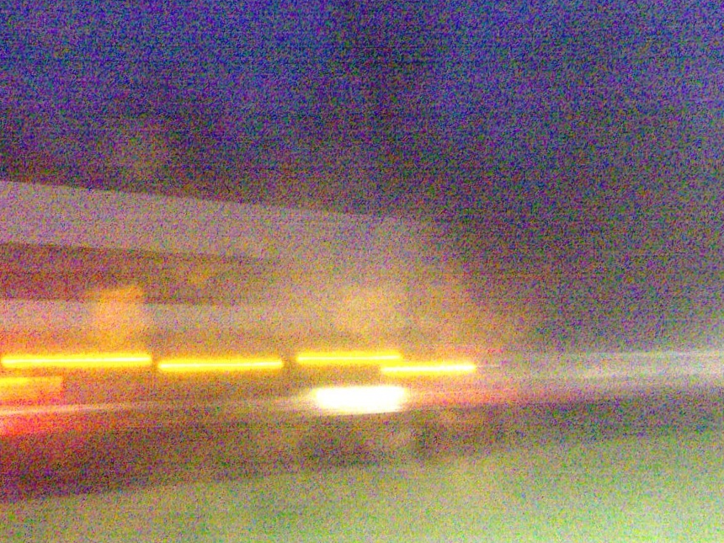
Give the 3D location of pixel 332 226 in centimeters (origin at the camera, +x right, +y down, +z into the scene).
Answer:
(-64, -91, 1749)

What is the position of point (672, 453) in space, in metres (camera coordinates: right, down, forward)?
(1.46, 0.83, 3.97)

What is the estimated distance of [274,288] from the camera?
54.5 feet

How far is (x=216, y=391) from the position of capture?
52.1ft

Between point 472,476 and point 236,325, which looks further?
point 236,325

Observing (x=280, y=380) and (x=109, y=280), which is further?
(x=280, y=380)

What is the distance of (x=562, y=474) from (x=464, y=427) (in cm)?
229

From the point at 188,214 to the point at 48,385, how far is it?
3991 mm

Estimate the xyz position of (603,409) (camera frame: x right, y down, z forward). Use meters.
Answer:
(1.88, 1.04, 6.56)

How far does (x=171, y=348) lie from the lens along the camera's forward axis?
50.4 feet

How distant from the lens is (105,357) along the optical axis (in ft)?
48.1

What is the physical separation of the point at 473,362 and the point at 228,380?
19.8 ft

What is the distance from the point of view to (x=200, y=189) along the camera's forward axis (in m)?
15.9

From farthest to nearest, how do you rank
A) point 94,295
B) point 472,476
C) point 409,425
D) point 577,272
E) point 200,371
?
point 577,272 > point 200,371 > point 94,295 > point 409,425 > point 472,476

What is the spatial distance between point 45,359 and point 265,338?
4300mm

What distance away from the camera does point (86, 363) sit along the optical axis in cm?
1444

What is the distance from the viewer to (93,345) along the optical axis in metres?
14.5

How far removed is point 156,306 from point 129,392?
1.61 meters

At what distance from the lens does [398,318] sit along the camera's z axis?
18300 millimetres

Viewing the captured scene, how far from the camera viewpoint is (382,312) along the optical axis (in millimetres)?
18089

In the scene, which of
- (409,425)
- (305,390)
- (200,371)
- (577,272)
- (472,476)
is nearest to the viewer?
(472,476)

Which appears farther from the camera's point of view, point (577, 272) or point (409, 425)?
point (577, 272)

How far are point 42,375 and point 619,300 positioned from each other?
153 ft
